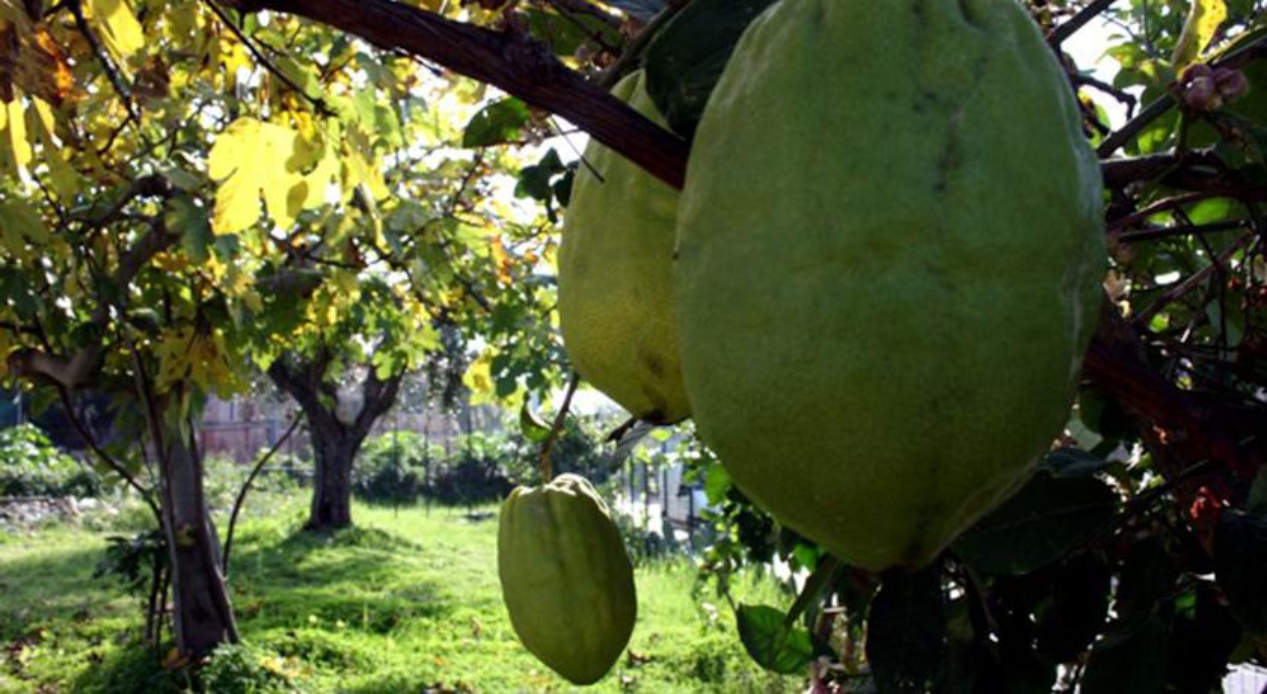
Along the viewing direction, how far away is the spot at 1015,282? It's about 35.3in away.
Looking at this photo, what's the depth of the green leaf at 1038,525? 40.1in or so.
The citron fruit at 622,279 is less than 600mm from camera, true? no
